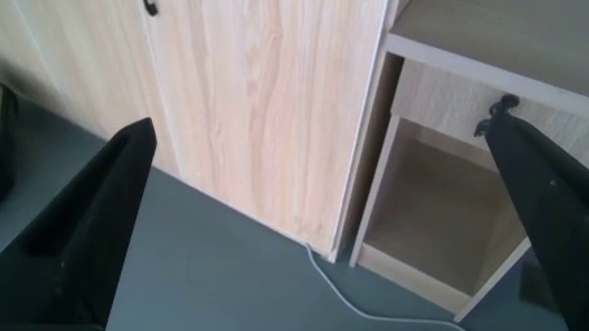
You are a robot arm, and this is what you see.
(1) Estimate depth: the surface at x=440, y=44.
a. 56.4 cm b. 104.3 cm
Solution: a
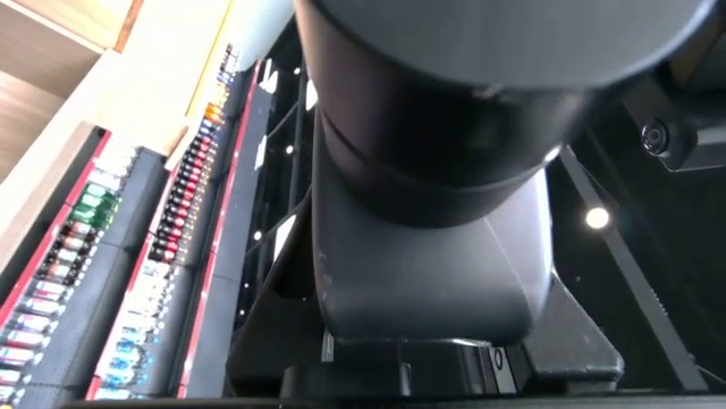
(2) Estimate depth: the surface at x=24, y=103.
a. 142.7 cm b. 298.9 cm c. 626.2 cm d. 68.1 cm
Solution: d
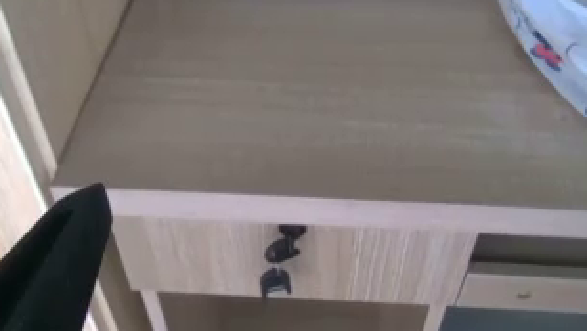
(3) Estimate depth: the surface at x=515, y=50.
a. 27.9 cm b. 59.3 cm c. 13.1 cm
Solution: b
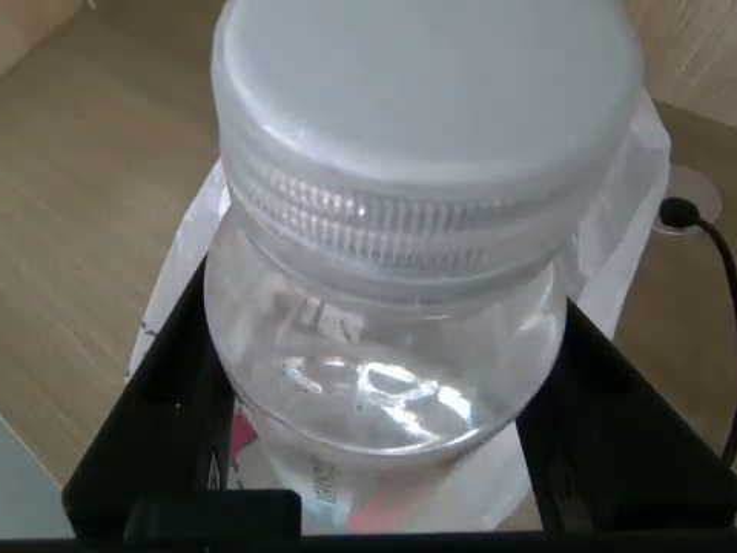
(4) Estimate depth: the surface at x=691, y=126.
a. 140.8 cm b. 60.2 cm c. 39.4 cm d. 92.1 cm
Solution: c
